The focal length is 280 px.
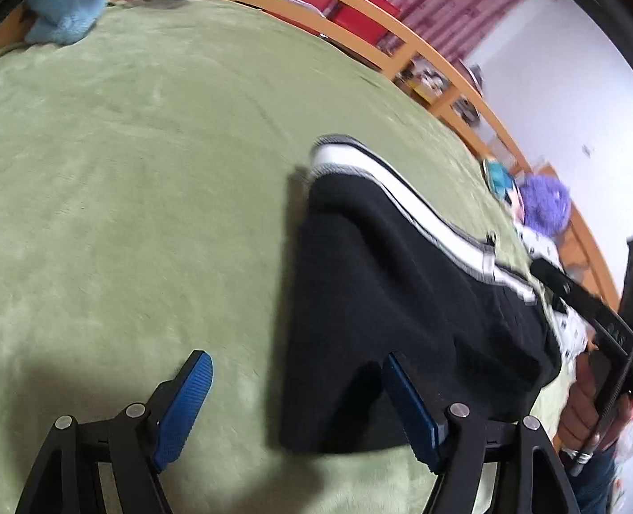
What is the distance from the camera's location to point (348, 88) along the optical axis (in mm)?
535

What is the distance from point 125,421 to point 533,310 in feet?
2.031

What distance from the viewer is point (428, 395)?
0.264 feet

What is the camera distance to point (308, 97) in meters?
0.381

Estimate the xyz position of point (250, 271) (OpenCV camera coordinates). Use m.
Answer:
(-0.041, 0.009, 0.165)

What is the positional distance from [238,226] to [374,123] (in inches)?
16.60

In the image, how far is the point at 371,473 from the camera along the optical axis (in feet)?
0.421

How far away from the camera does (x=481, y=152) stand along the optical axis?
44.38 inches

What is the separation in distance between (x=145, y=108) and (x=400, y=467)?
361mm

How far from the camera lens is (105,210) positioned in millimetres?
129

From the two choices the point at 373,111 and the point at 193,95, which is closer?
the point at 193,95

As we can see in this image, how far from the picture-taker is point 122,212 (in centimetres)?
13.6

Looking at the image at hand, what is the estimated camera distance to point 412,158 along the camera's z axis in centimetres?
49.2

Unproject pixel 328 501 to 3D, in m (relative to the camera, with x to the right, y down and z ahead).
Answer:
(0.009, 0.134, 0.106)

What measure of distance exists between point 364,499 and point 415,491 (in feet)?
0.169

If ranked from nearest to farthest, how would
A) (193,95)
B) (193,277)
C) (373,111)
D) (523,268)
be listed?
1. (193,277)
2. (193,95)
3. (373,111)
4. (523,268)

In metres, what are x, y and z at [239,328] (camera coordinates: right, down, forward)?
(-0.042, 0.039, 0.141)

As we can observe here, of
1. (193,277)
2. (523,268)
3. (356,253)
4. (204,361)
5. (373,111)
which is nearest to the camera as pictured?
(204,361)

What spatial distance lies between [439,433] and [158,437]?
0.081 metres

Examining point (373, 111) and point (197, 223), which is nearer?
point (197, 223)

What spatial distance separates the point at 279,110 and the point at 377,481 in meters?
0.380

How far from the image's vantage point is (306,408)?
118mm

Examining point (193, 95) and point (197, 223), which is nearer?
point (197, 223)
